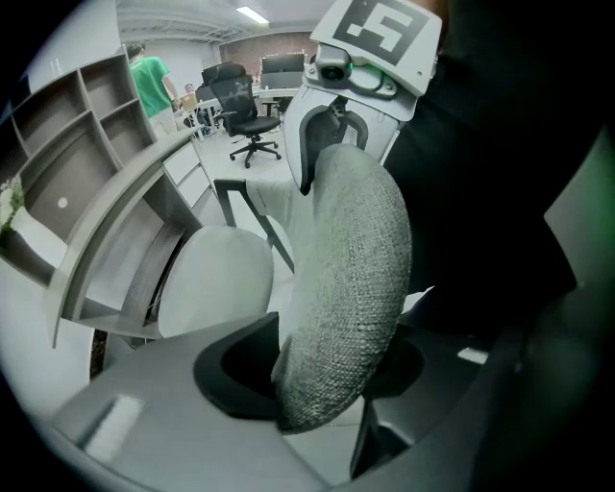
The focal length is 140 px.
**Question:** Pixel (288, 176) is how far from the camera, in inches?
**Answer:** The camera is separated from pixel (288, 176) by 57.2 inches.

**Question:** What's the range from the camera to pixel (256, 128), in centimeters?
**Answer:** Pixel (256, 128) is at a depth of 121.5 centimeters.

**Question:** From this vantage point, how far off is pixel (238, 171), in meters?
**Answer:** The z-distance from the camera to pixel (238, 171) is 1.512 meters.

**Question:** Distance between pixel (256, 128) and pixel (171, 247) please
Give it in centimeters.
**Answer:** The real-world distance between pixel (256, 128) and pixel (171, 247) is approximately 136.8 centimeters.

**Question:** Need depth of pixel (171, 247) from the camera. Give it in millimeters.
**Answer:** Looking through the camera, pixel (171, 247) is about 676 millimeters away.

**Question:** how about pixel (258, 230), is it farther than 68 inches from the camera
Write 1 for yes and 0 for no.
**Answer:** 0

